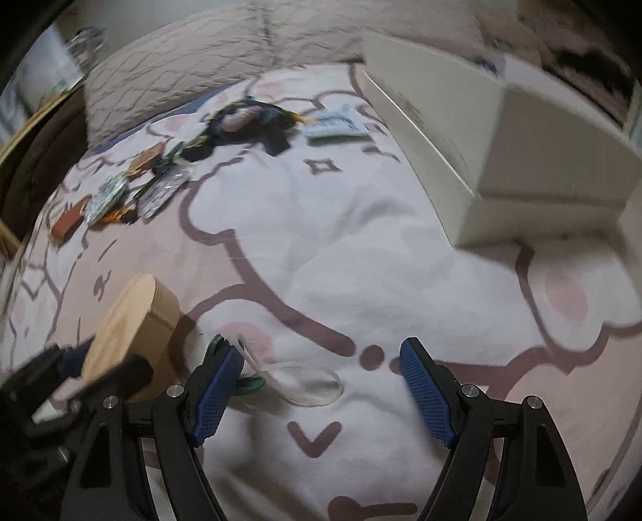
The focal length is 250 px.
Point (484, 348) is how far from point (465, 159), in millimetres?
107 millimetres.

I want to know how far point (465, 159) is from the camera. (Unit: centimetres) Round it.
12 centimetres.

